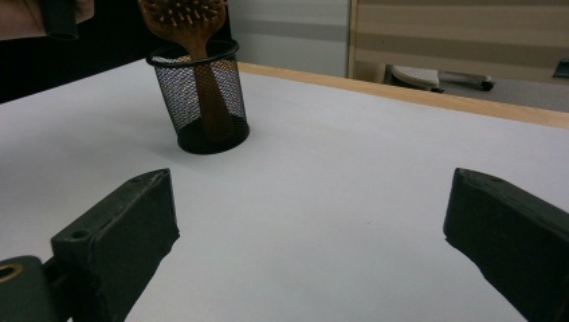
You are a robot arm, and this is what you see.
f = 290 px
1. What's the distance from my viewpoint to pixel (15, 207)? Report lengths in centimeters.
about 26.0 cm
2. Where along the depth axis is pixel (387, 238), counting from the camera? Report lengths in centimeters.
about 20.8 cm
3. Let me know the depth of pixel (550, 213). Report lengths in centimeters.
about 6.7 cm
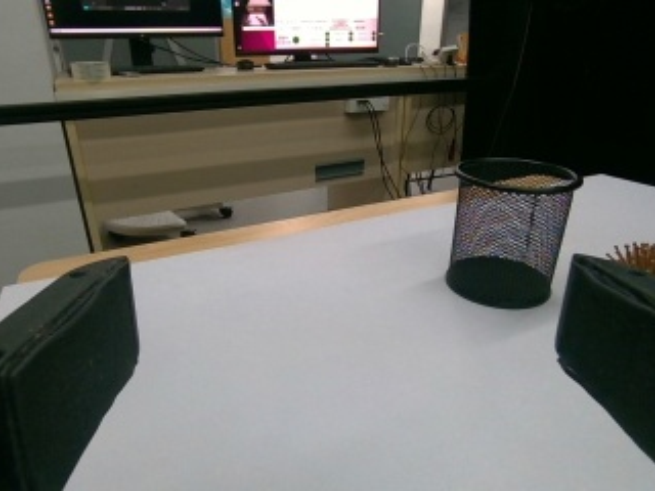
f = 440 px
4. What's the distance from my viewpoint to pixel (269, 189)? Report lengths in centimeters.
about 159.4 cm
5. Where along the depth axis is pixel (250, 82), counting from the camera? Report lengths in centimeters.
about 139.5 cm
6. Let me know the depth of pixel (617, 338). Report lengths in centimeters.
about 8.0 cm
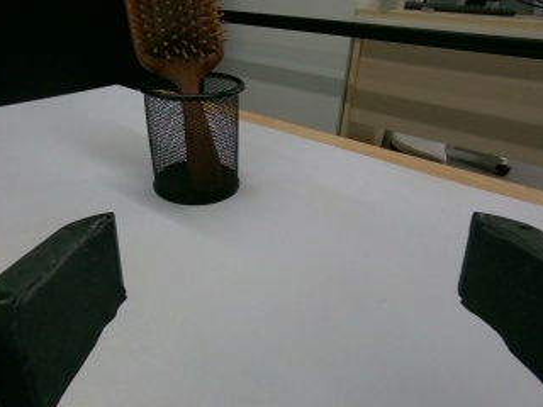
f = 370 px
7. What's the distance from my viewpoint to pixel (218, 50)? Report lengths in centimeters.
about 33.6 cm
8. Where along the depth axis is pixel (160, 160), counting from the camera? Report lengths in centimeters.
about 31.6 cm
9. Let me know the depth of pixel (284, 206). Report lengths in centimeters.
about 33.9 cm
